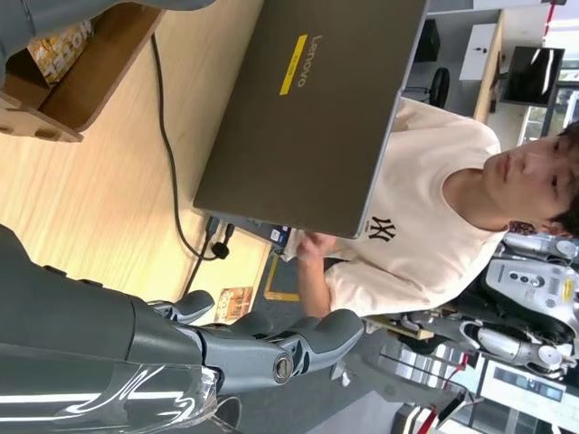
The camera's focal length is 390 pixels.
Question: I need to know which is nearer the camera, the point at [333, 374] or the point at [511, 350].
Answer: point at [511, 350]

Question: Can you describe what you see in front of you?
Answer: A person in a cream T-shirt sits at a light wooden table behind a dark Lenovo laptop, and the view is turned sideways. Grey robotic hands reach in from the edges, and a brown open container sits on the table. Behind the person is a room with robotic equipment, desks and windows.

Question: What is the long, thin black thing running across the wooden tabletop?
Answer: It is a cable.

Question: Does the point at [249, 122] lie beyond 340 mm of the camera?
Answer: Yes.

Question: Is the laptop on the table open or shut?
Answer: Open.

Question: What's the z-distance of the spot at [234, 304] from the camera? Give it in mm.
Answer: 600

